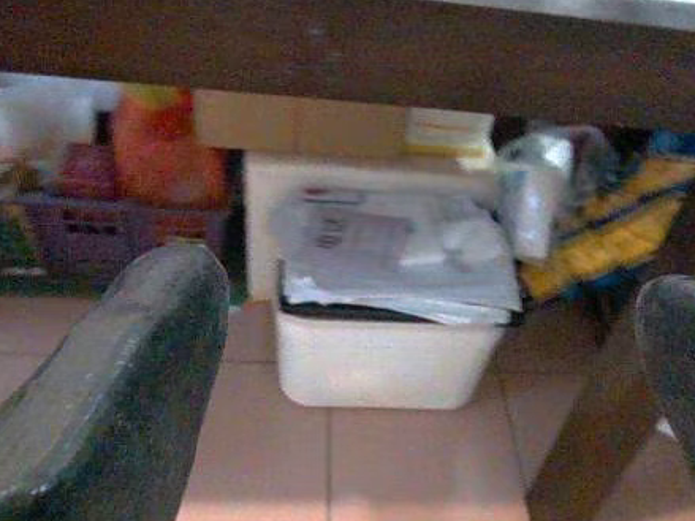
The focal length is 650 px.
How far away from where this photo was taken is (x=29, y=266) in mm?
1104

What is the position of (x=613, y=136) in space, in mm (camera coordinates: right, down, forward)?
(394, -183, 932)

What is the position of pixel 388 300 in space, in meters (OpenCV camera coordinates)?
(0.054, 0.051, 0.832)

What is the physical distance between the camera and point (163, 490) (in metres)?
0.079

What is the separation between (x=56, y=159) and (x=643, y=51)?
36.37 inches

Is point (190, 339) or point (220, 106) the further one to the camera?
point (220, 106)

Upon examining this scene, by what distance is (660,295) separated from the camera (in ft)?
0.305

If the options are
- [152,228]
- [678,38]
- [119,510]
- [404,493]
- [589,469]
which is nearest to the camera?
[119,510]

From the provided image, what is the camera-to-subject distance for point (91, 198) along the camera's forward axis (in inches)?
39.77

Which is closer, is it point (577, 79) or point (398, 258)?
point (577, 79)

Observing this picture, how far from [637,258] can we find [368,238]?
0.364m

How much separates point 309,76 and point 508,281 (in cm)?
52.8

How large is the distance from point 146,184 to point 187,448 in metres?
0.977

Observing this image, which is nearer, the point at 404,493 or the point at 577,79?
the point at 577,79

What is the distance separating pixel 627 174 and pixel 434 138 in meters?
0.293

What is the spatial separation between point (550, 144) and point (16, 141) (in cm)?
79.7

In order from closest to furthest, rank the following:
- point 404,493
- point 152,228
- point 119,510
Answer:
point 119,510 < point 404,493 < point 152,228

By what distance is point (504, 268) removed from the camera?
0.871 m

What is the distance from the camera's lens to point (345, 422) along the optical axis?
0.984 m

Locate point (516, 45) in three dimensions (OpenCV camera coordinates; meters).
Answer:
(0.105, -0.133, 0.393)

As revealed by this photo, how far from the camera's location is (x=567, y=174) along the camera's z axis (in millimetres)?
954

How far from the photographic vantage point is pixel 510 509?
0.894 meters

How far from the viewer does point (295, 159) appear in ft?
3.150
